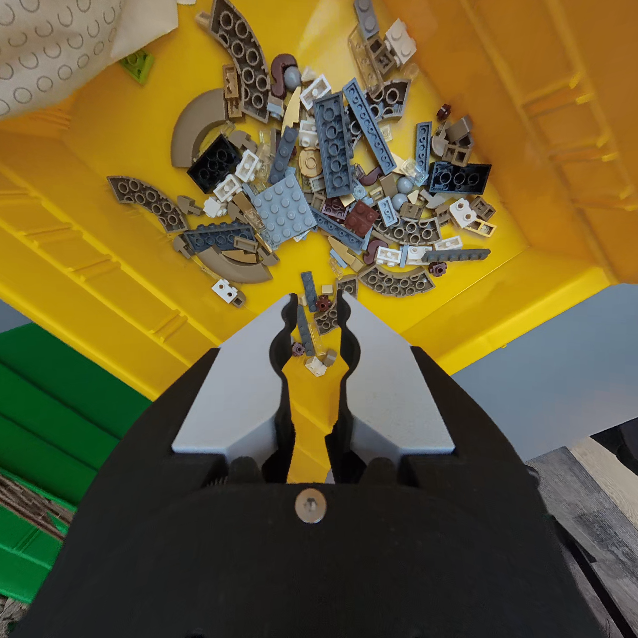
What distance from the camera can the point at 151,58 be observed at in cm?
14.6

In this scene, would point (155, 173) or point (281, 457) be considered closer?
point (281, 457)

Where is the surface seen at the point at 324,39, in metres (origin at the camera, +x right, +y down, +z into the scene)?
(0.003, -0.147, 0.141)

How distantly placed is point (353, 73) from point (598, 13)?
106 mm

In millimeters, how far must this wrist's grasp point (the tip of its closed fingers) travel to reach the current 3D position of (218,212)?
85

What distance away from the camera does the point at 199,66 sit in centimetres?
14.9

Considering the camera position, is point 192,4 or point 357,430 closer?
point 357,430

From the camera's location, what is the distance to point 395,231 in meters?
0.178

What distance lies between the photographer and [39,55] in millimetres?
95

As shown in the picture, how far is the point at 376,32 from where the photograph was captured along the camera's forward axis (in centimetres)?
13.6

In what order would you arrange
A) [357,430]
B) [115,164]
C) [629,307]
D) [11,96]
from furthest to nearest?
[629,307], [115,164], [11,96], [357,430]

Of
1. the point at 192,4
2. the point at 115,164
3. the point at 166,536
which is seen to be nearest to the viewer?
the point at 166,536

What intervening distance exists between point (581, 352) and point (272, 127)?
0.935ft

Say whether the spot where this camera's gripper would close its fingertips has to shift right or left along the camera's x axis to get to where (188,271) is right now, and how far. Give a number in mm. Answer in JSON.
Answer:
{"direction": "left", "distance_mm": 93}

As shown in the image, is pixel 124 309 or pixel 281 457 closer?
pixel 281 457

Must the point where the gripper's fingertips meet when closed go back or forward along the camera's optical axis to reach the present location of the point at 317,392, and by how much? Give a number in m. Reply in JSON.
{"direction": "forward", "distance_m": 0.069}

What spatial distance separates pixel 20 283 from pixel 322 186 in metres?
0.155

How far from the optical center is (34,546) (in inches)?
10.78

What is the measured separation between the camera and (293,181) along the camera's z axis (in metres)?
0.159

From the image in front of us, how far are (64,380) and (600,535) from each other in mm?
2538

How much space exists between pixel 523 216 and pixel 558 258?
0.032m

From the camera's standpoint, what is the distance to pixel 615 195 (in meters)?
0.105

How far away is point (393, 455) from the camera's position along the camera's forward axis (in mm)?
63

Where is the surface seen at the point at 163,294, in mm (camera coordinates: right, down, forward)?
(-95, -15, 164)

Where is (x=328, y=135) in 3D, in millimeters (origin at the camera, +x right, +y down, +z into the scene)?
(5, -100, 147)

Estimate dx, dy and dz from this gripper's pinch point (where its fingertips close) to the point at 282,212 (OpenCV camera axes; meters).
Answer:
(-0.022, -0.053, 0.016)

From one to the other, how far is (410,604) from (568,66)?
0.151 m
